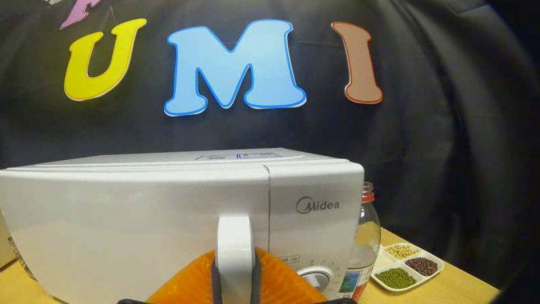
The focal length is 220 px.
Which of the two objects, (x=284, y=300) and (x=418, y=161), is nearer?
(x=284, y=300)

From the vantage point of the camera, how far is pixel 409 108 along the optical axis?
56.6 cm

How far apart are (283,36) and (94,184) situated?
1.838 ft

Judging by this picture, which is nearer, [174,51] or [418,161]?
[174,51]

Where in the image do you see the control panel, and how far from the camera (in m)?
(314,209), 0.150 m

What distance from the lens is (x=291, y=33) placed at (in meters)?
0.506

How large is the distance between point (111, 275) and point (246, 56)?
1.785ft

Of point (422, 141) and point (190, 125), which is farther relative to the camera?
point (422, 141)

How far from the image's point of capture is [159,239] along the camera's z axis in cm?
13.9

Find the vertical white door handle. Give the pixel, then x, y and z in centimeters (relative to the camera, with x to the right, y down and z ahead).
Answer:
(235, 236), at (-2.0, 6.0, 12.4)

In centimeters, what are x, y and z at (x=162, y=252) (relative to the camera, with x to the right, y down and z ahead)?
(-8.3, 9.1, 13.9)

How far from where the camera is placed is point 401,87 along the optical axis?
0.562 metres

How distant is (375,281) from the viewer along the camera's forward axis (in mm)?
279

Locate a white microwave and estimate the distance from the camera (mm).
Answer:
(124, 231), 133 mm

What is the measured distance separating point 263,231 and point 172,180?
7.8cm

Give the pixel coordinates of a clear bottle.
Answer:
(363, 243)

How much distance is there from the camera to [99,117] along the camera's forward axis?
0.448 metres

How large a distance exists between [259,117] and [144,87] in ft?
1.002

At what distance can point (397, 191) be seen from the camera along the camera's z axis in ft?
1.897

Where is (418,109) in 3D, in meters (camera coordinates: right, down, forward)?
(0.481, -0.163, 0.566)

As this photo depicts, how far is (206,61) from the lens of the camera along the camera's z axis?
1.559 feet
